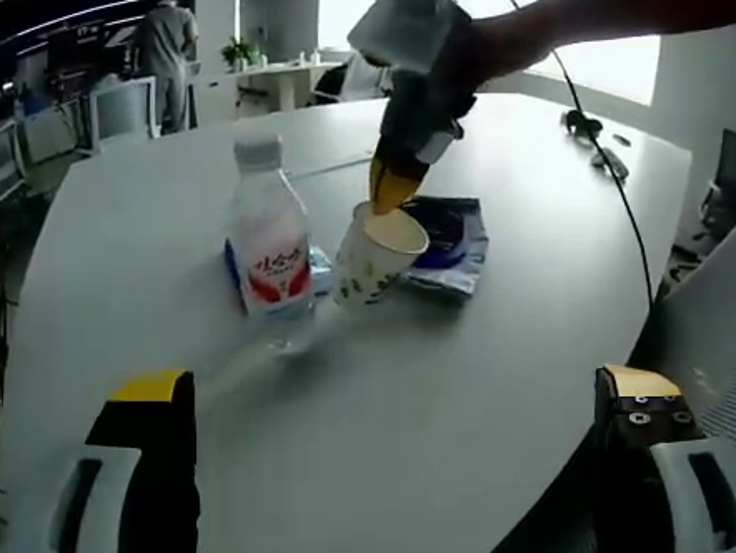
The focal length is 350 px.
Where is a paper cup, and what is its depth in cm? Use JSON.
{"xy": [380, 245], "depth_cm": 26.3}
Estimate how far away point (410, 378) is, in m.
0.262
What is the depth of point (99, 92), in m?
1.415
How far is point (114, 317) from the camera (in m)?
0.284
